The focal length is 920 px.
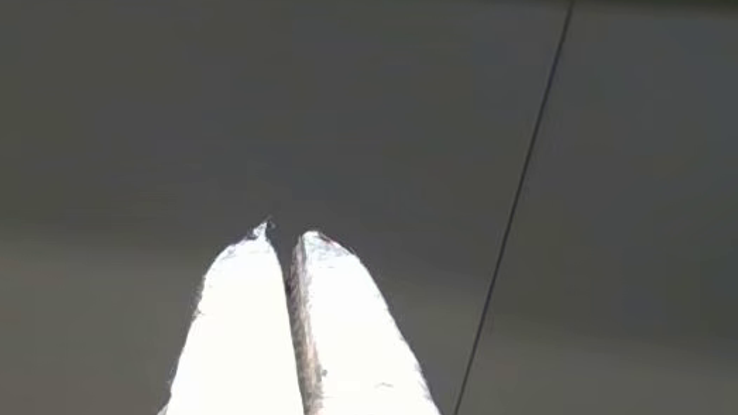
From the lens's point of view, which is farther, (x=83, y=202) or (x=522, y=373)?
(x=522, y=373)

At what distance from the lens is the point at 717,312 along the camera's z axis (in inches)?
13.97

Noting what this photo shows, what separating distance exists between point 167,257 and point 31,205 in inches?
2.06

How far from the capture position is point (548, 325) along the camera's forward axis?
0.356 metres

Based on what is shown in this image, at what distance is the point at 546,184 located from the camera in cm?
31.6

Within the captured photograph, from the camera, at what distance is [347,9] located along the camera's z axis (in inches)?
10.79

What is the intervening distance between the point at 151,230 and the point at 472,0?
133 millimetres

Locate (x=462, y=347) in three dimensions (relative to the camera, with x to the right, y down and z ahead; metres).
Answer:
(0.035, 0.055, 0.362)

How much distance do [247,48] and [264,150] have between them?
0.121ft

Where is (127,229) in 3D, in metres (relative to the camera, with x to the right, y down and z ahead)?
(-0.087, 0.007, 0.323)

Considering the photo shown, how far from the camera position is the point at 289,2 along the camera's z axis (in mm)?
271

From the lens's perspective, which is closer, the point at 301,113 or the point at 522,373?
the point at 301,113

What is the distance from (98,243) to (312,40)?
0.370 feet

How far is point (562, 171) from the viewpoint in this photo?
0.313m

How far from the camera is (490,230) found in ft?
1.070

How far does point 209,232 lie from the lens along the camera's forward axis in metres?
0.323

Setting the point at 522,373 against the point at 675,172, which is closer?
the point at 675,172

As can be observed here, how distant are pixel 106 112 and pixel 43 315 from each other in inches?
4.05

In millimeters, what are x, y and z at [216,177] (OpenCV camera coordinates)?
(-52, -10, 309)

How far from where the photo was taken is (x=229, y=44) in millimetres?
279

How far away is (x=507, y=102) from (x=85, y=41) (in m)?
0.130
